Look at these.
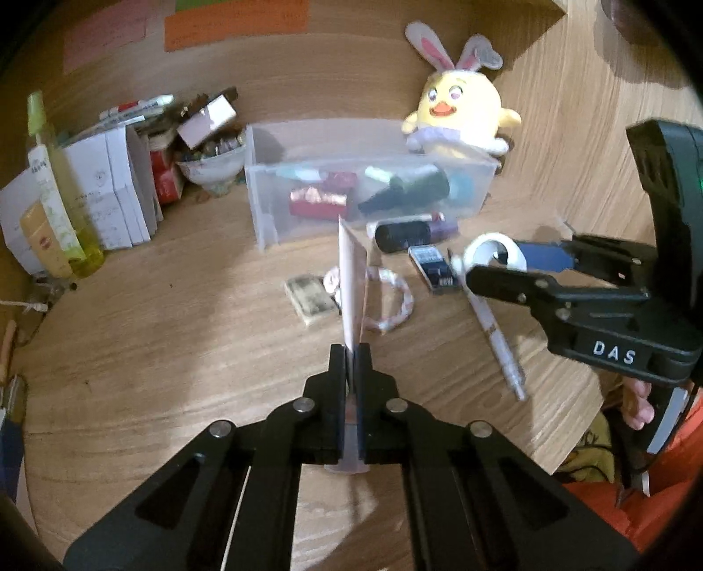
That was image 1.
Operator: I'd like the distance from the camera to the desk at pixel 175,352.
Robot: 15.1 centimetres
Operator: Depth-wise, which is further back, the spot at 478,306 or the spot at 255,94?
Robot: the spot at 255,94
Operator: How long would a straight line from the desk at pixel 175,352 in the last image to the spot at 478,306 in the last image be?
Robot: 22.0 centimetres
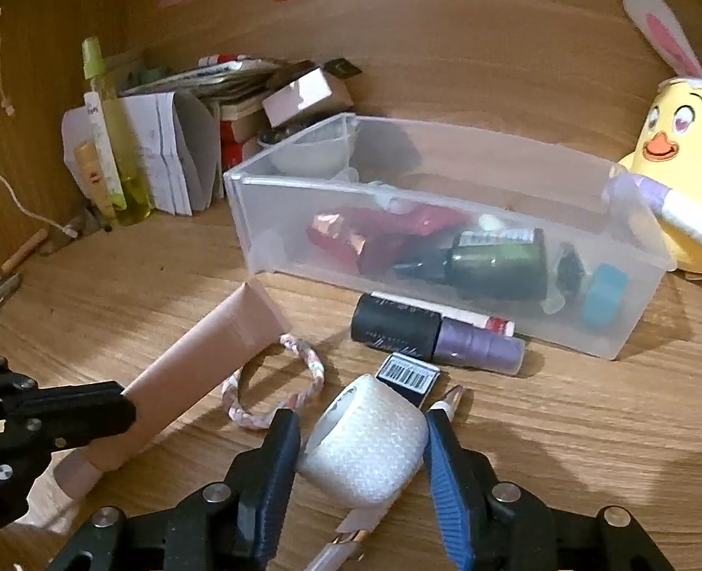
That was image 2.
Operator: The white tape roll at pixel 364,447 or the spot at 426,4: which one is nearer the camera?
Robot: the white tape roll at pixel 364,447
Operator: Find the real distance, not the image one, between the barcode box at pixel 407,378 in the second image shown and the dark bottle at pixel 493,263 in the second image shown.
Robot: 7.3 centimetres
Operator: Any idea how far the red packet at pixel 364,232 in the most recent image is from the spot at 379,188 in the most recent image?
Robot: 2.9 centimetres
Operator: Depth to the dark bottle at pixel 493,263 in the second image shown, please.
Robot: 18.5 centimetres
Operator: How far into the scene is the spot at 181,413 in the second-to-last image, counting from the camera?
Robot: 12.3 centimetres
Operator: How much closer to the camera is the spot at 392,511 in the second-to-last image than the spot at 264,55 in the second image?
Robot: 29.9 centimetres
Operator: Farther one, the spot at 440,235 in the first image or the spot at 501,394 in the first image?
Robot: the spot at 440,235 in the first image
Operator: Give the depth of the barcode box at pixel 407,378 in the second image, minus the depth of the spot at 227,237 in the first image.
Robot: -6.2 centimetres
